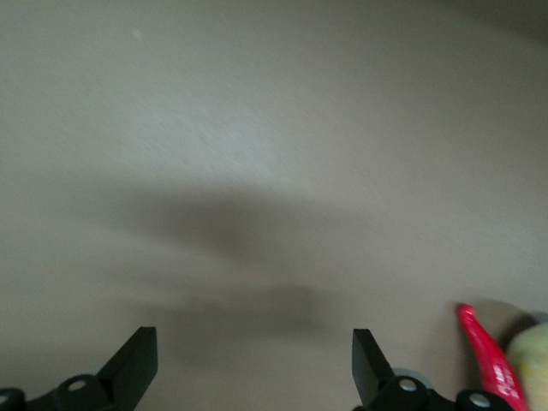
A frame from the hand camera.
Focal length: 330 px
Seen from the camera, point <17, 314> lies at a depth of 201 millimetres.
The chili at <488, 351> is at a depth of 217 millimetres.
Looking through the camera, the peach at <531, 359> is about 212 millimetres away.
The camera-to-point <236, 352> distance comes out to 223 millimetres.
